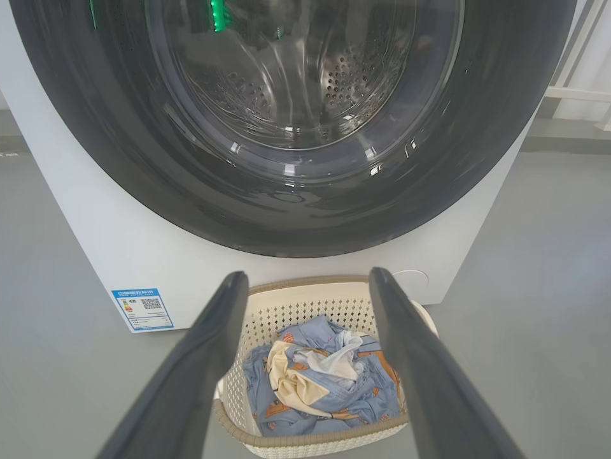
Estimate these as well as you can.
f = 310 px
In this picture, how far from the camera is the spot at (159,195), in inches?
13.5 in

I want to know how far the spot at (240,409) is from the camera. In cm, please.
43.6 cm

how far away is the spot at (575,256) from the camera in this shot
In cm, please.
75.9 cm

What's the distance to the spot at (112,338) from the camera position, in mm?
543 mm

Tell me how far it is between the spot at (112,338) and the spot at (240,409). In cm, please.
26.7 cm

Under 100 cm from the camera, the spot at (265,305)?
yep

